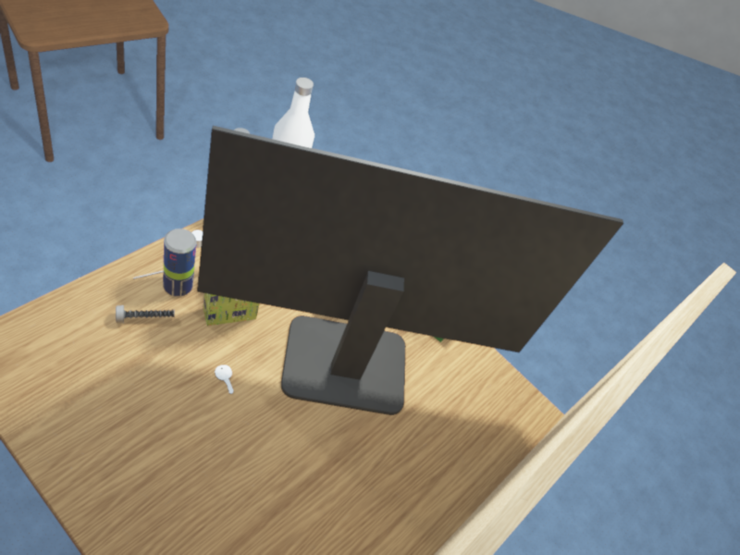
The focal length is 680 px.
Depth check: which is nearer the camera, the monitor @ (381, 261) or the bolt @ (139, 314)?
The monitor.

Depth check: which is nearer the camera, the can @ (178, 262) or the surface at (530, 228)?
The surface at (530, 228).

Depth check: which is nearer the camera, the surface at (397, 335) or the surface at (356, 281)?
The surface at (356, 281).

Depth check: which is nearer the camera, the key @ (224, 376) or the surface at (560, 191)?
The key @ (224, 376).

Give me the range from the camera to the surface at (422, 380). In centimeters, please. Round it. Spell it out.
One hundred twenty-five centimetres.

Estimate how far from the lens the surface at (368, 369) is. In centimeters, please. Round it. Spell it out.
One hundred twenty-two centimetres.

Estimate, in the real 3D scene, the distance from the monitor @ (381, 261) to the bolt @ (139, 314). In centimeters, please. Round it. Spell it out.
Forty-five centimetres.

